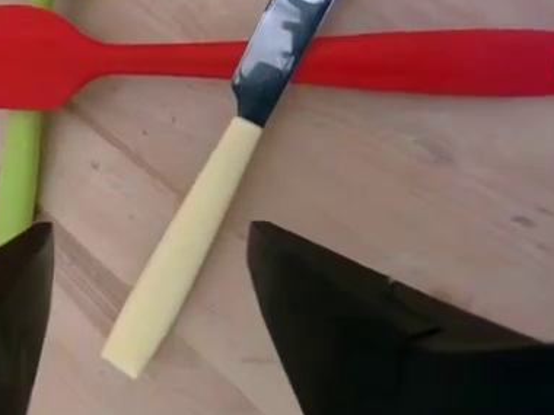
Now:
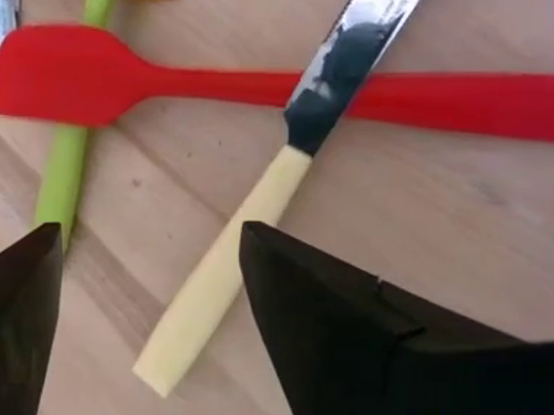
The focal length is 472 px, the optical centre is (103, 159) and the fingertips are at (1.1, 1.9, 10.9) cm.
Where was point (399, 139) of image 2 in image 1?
[346, 103]
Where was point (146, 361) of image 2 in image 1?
[114, 345]
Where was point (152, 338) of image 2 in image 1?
[119, 321]
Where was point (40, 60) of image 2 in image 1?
out of view
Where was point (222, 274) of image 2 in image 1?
[184, 252]
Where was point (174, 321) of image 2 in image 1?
[139, 302]
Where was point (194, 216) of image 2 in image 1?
[153, 195]
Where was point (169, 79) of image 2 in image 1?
[119, 56]
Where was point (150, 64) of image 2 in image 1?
[99, 42]
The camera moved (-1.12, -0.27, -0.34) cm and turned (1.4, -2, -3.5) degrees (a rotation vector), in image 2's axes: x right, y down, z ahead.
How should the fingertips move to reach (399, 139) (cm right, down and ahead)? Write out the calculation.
Match in image 1: (346, 103)
Lens distortion: small
Corrected for the turn = (346, 103) rotated by (-1.4, 2, 3.5) degrees = (369, 129)
Parallax in x = 369 - 399 = -30 px
Pixels from centre = 369 - 103 = 266 px
Depth = (focal length · move right - pixels from centre · move ahead) / parallax = (472 · (-1.12) - 266 · (-0.34)) / (-30) = (-528.64 - (-90.44)) / (-30) = -438.2 / (-30) = 14.6 cm
Right of the camera = (x - centre x) · depth / focal length = (399 - 103) · 14.6 / 472 = 9.2 cm
Down from the camera = (y - centre y) · depth / focal length = (139 - 159) · 14.6 / 472 = -0.6 cm
From the fingertips = (right, down, depth) - fingertips = (9.2, -0.6, 14.6) - (1.1, 1.9, 10.9) = (8.1, -2.5, 3.7) cm
If I closed now, would that point be between the fingertips? no
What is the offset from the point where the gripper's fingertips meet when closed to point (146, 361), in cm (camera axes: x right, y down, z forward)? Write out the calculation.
Match in image 1: (114, 345)
Lens distortion: small
Corrected for the turn = (114, 345) rotated by (-1.4, 2, 3.5) degrees = (119, 359)
Parallax in x = 119 - 146 = -27 px
Pixels from centre = 119 - 103 = 16 px
Depth = (focal length · move right - pixels from centre · move ahead) / parallax = (472 · (-1.12) - 16 · (-0.34)) / (-27) = (-528.64 - (-5.44)) / (-27) = -523.2 / (-27) = 19.4 cm
Right of the camera = (x - centre x) · depth / focal length = (146 - 103) · 19.4 / 472 = 1.8 cm
Down from the camera = (y - centre y) · depth / focal length = (361 - 159) · 19.4 / 472 = 8.3 cm
From the fingertips = (right, down, depth) - fingertips = (1.8, 8.3, 19.4) - (1.1, 1.9, 10.9) = (0.7, 6.4, 8.5) cm
If I closed now, would that point be between the fingertips? no
